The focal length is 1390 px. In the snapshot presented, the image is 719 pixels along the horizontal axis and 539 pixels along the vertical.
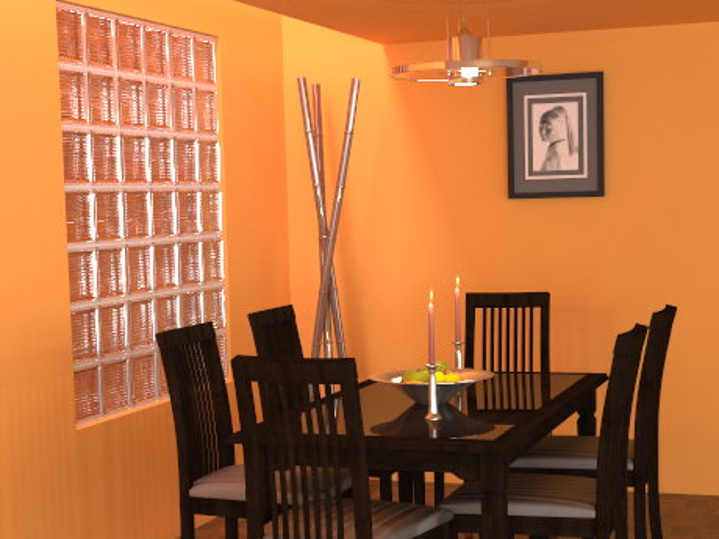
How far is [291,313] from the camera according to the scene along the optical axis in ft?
14.2

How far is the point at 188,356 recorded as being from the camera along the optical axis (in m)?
3.67

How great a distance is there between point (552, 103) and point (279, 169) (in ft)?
3.62

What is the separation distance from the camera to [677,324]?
16.7 feet

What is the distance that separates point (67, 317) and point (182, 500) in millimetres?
763

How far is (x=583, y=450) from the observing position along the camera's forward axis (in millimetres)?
3801

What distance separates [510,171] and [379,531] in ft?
8.31

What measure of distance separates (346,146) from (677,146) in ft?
3.95

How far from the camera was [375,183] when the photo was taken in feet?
17.9

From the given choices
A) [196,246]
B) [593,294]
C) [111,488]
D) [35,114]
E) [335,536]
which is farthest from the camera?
[593,294]

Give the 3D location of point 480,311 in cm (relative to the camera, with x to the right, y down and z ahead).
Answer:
(47, 16, 534)

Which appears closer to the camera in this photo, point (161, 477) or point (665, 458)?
point (161, 477)

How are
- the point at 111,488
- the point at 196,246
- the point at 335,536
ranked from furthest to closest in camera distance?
the point at 196,246
the point at 111,488
the point at 335,536

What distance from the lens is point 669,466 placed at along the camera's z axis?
16.8ft

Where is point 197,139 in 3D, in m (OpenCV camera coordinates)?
(-0.56, -0.45, 4.86)

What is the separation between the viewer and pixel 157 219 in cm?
457

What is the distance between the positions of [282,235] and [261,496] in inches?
103

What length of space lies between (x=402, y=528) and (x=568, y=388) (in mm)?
1049

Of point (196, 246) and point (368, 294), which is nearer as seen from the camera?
point (196, 246)

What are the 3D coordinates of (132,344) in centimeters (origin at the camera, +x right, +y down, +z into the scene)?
(-72, 24, 439)

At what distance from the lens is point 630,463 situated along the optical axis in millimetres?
3725

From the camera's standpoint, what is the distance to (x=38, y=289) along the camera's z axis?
3872 mm

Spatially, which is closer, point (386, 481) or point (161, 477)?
point (386, 481)
